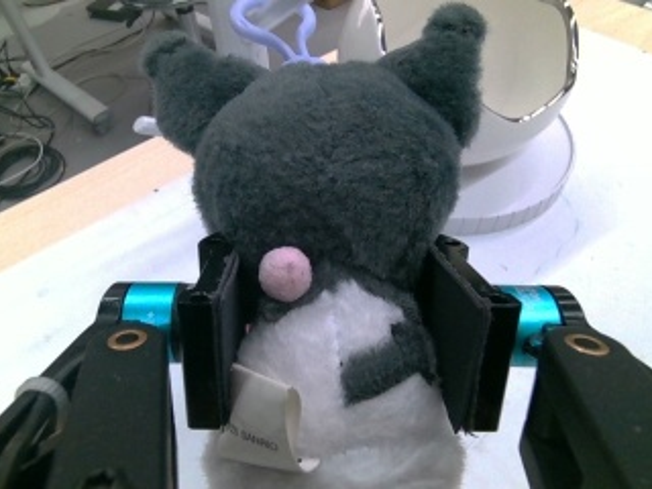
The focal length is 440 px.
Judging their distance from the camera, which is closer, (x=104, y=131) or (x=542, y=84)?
(x=542, y=84)

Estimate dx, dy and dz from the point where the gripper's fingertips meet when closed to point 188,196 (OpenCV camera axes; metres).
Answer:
(-0.093, -0.040, 0.179)

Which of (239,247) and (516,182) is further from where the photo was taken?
(516,182)

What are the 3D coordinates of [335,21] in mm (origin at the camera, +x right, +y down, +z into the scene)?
(29, -826, 1641)

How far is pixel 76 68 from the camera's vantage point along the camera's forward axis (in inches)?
60.29

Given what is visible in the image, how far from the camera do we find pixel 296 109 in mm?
86

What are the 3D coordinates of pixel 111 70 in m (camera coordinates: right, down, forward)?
(-0.774, -0.626, 1.517)

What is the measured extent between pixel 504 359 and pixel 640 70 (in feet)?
1.327

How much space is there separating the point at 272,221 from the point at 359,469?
0.048 m

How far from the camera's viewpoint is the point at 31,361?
22.1cm

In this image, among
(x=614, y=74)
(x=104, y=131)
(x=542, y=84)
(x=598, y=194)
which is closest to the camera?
(x=542, y=84)

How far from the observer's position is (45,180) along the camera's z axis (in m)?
1.201

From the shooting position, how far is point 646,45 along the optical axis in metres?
0.426

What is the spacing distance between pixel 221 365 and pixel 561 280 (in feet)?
0.763

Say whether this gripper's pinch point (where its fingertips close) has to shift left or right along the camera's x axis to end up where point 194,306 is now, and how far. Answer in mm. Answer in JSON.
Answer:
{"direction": "left", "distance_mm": 21}

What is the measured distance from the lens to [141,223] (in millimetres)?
279

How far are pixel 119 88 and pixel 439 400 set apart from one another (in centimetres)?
165.0

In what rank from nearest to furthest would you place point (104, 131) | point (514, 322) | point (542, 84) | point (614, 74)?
point (514, 322) → point (542, 84) → point (614, 74) → point (104, 131)

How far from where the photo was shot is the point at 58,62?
155.8 cm

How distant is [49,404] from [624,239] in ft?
0.992

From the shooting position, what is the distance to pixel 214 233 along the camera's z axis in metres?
0.093

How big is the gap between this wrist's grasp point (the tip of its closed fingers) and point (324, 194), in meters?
0.036

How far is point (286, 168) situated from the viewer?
0.270ft

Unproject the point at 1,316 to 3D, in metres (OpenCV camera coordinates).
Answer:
(-0.187, 0.042, 0.237)

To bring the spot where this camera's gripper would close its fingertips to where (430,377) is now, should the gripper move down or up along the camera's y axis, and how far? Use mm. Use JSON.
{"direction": "down", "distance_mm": 18}

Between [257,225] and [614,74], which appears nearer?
[257,225]

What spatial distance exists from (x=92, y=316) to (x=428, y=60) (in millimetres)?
225
